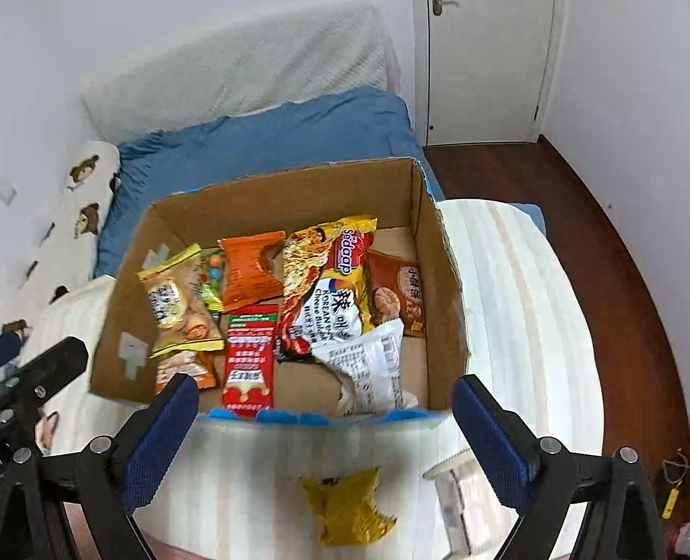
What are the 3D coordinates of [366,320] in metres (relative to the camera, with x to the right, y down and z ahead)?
(0.023, 0.044, 0.341)

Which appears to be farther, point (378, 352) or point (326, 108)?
point (326, 108)

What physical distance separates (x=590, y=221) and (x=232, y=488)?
1.904 m

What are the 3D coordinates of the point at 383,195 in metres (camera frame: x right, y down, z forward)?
(0.048, -0.104, 0.382)

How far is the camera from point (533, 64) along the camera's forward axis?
57.16 inches

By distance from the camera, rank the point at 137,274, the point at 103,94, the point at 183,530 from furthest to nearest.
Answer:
the point at 103,94, the point at 137,274, the point at 183,530

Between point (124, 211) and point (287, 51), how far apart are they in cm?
116.2

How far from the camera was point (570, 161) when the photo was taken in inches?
60.61

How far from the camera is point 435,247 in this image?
311 mm

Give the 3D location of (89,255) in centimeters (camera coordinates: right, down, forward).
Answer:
(-106.7, -11.0, 101.8)

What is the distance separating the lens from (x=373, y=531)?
230 millimetres

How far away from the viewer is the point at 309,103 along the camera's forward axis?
57.37 inches

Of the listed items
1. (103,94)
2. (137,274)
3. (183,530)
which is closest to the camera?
(183,530)

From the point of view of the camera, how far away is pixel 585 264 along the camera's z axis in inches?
48.08

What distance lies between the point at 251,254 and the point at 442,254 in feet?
0.775

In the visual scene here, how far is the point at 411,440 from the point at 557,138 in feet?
7.090

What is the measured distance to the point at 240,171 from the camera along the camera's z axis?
1.232 metres

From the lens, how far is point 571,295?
0.339 metres

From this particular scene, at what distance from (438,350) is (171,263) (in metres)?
0.334

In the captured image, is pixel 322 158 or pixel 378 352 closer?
pixel 378 352

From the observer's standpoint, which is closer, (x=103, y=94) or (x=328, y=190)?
(x=328, y=190)

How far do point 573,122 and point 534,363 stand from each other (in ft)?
6.222

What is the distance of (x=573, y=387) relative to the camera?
0.279 m
